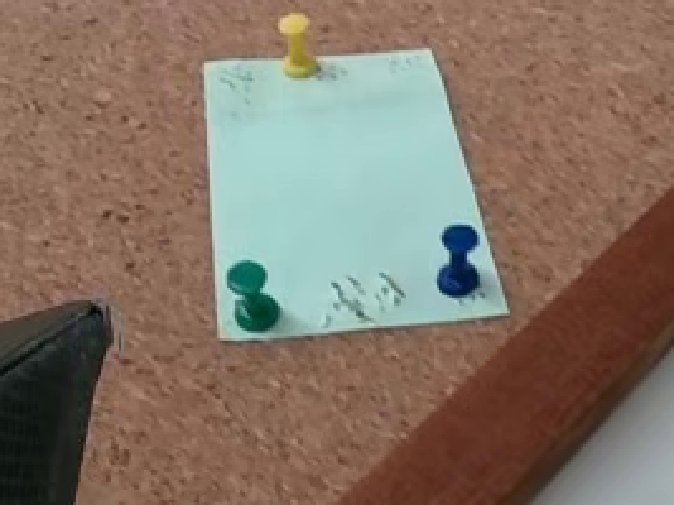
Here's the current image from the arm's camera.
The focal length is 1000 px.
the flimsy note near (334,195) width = 2.0 inches
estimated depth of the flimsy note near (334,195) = 7.6 inches
